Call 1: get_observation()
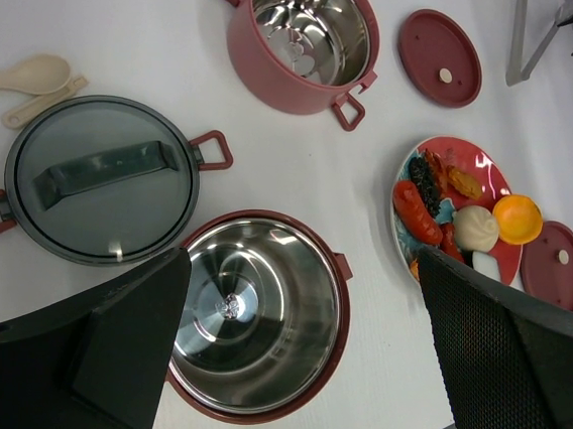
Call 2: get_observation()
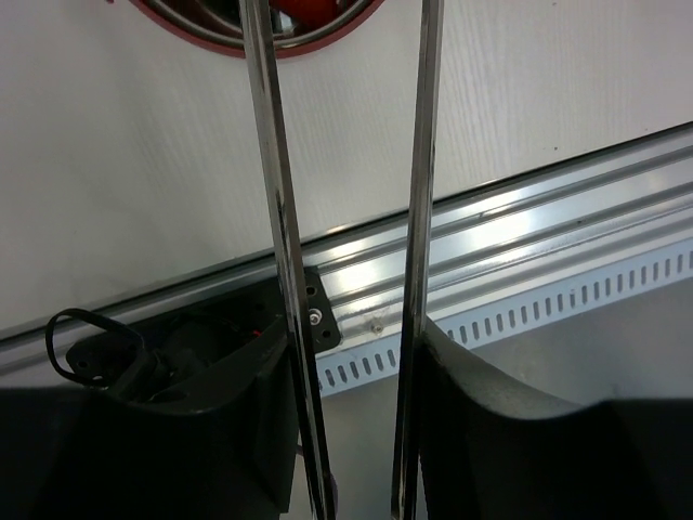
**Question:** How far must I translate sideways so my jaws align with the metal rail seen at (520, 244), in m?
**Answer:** 0.131 metres right, more or less.

